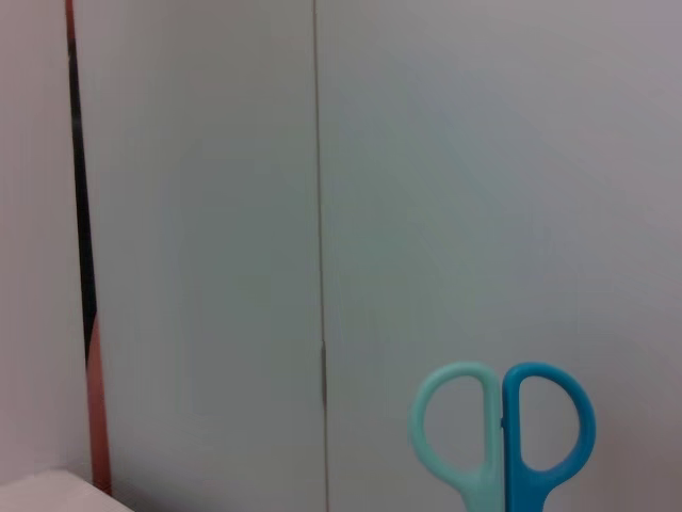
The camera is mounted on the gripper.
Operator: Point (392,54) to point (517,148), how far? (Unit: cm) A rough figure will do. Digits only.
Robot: 11
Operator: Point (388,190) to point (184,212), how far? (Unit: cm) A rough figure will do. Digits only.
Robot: 26
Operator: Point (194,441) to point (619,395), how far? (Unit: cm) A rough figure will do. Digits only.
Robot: 45
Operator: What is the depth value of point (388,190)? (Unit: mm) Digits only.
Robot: 435
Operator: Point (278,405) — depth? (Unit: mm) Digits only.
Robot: 550
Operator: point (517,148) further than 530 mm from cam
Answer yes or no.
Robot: No.
